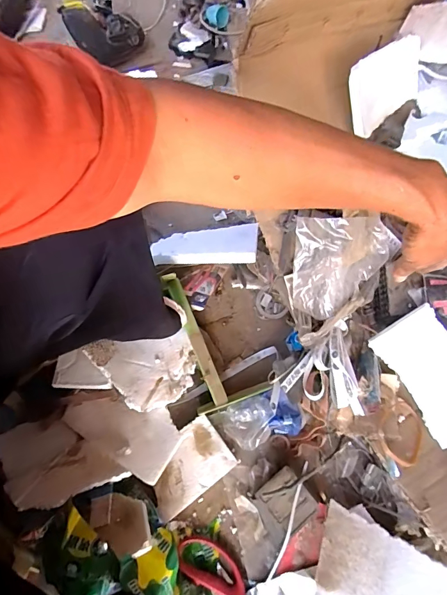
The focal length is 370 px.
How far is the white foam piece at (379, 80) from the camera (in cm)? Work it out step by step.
Opposite edges: (417, 36), (355, 134)
Physical size ≈ 16.1 cm
Size in pixels = √((417 - 355)² + (134 - 36)²) = 116 px
Distance = focal length × physical size / size in pixels = 370 × 16.1 / 116 = 51.4 cm
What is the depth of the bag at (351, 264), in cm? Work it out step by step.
Opposite edges: (295, 248), (398, 248)
Physical size ≈ 14.4 cm
Size in pixels = 398 - 295 = 103 px
Distance = focal length × physical size / size in pixels = 370 × 14.4 / 103 = 51.7 cm
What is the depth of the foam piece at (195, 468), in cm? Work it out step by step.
Opposite edges: (158, 509), (228, 448)
Physical size ≈ 13.2 cm
Size in pixels = √((228 - 158)² + (509 - 448)²) = 93 px
Distance = focal length × physical size / size in pixels = 370 × 13.2 / 93 = 52.5 cm
